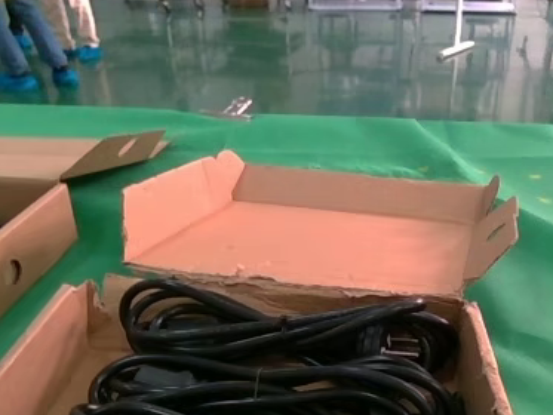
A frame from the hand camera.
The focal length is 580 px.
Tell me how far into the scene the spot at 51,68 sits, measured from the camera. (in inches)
149.2 in
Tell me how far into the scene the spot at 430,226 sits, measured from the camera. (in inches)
18.9 in
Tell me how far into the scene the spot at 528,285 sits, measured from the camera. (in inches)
15.8 in
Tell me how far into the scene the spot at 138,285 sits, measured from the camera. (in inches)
14.4 in
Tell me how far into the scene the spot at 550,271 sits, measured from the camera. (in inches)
16.3 in
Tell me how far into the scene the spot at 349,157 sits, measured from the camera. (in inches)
24.8 in
